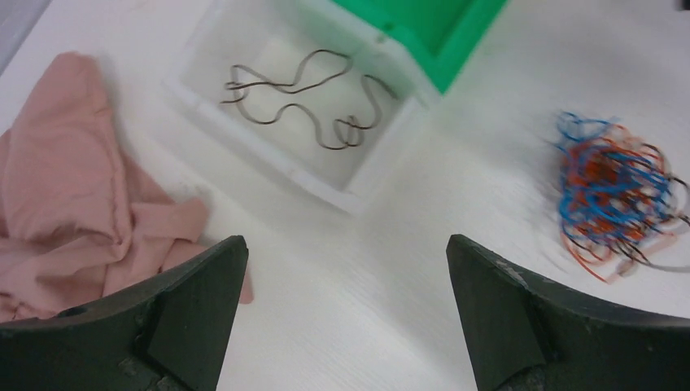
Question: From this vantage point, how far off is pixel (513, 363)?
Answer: ~9.0 centimeters.

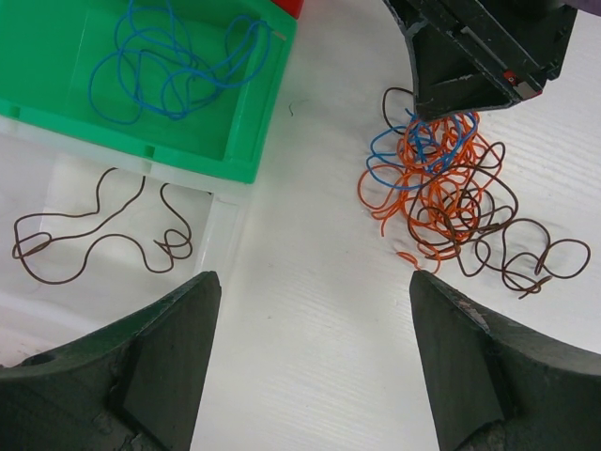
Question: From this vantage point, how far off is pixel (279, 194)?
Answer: ~32.6 centimeters.

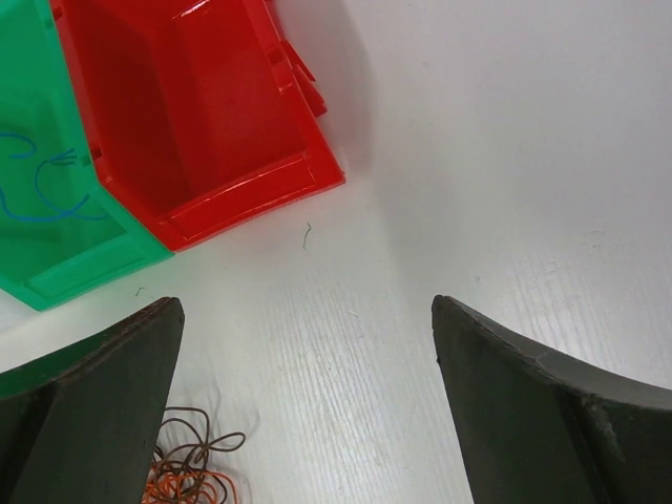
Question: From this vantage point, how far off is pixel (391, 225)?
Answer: ~27.6 centimeters.

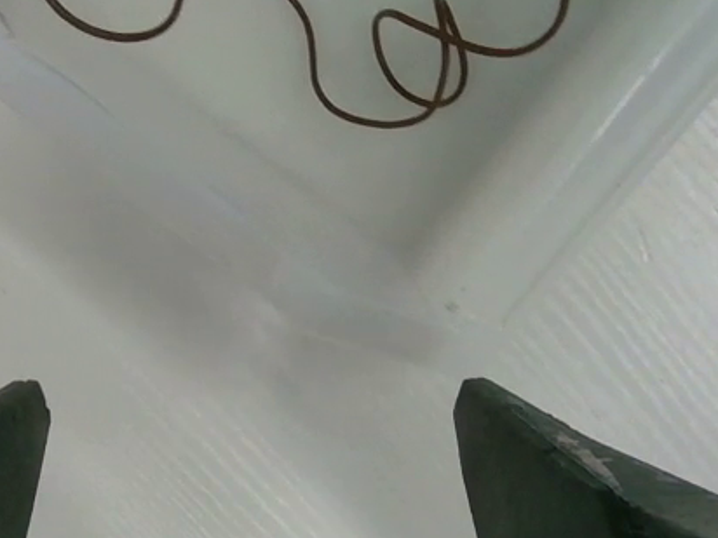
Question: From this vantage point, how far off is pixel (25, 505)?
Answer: ~12.8 centimeters.

